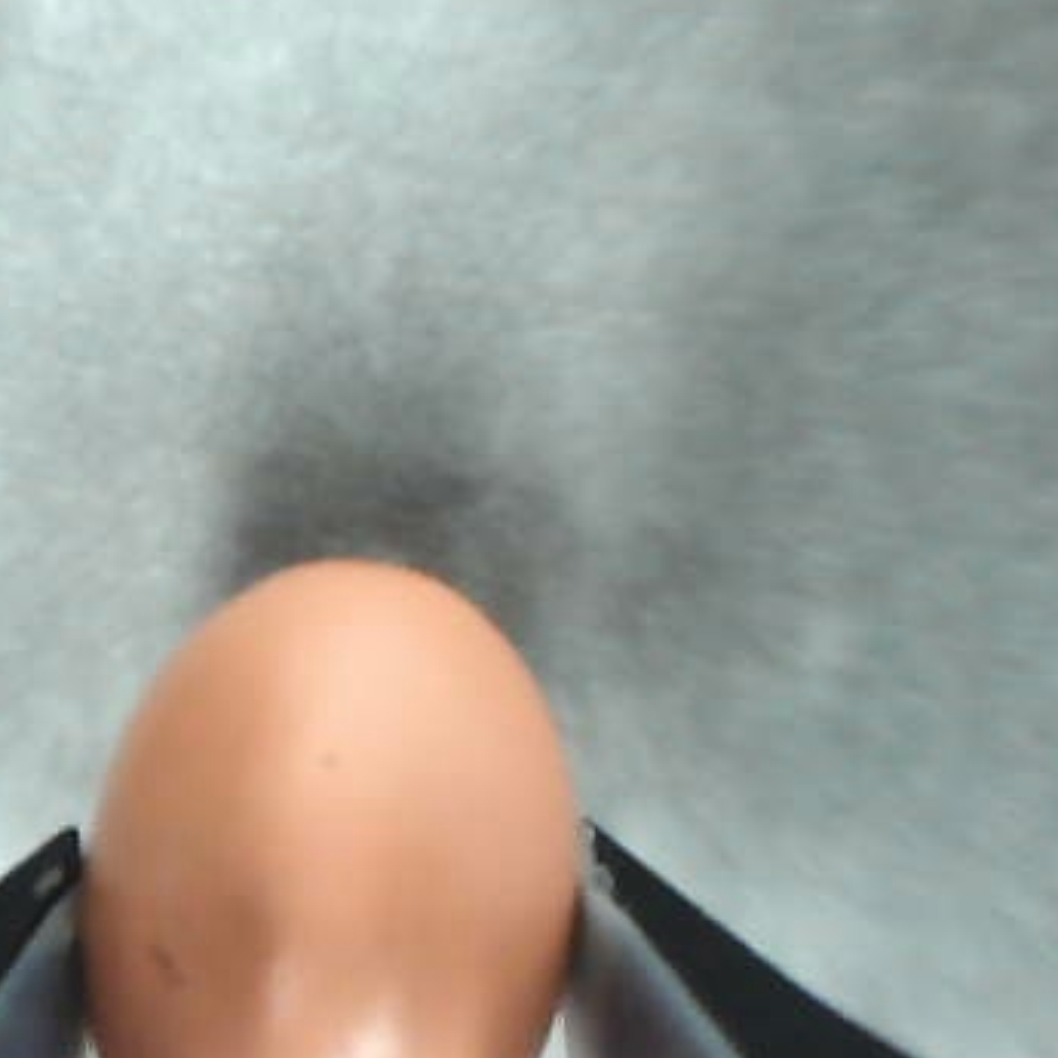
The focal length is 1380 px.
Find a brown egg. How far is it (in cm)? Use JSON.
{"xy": [326, 921], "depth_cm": 10.0}
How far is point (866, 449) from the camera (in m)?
0.143
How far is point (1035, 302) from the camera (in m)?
0.139
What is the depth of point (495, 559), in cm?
14.8
